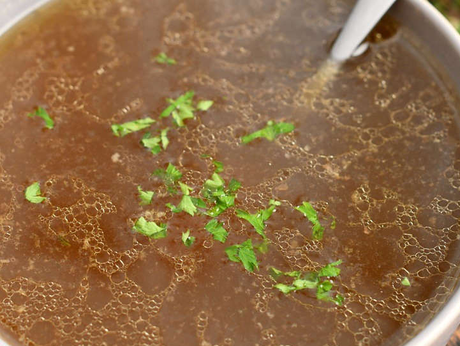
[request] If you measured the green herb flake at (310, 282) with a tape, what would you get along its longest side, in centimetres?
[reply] 1.7 cm
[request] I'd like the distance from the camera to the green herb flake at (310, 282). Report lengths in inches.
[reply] 13.7 in
